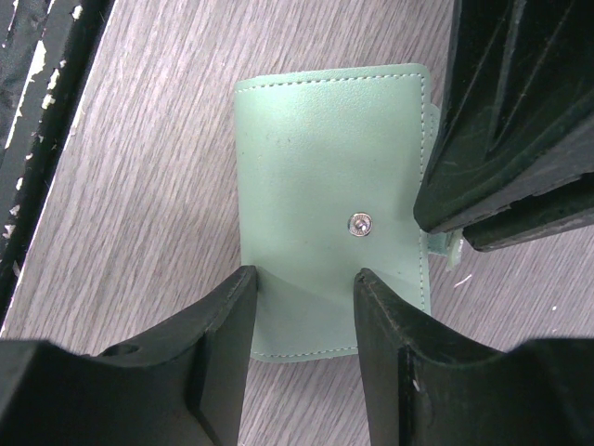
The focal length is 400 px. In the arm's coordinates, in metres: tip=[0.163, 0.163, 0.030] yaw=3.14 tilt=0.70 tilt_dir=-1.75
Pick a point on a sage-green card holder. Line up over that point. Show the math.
Sage-green card holder: at (336, 125)
Going straight down, the gripper lands at: (302, 276)
Gap right in the picture ~ 0.012 m
Gap up in the picture ~ 0.055 m
Picture right, in the arm's axes = (cos(yaw), sin(yaw)) = (cos(3.14), sin(3.14)) = (-1.000, 0.002)
Picture up, in the arm's axes = (-sin(yaw), cos(yaw)) = (-0.002, -1.000)
Move = gap right * picture right + gap up * picture up = 0.012 * (-1.000, 0.002) + 0.055 * (-0.002, -1.000) = (-0.012, -0.055) m
New position = tip + move = (0.163, 0.163) + (-0.012, -0.055) = (0.151, 0.108) m
Distance to move = sqrt((-0.012)**2 + (-0.055)**2) = 0.056 m
Lined up already (within 0.02 m)? 0.056 >= 0.02, so no
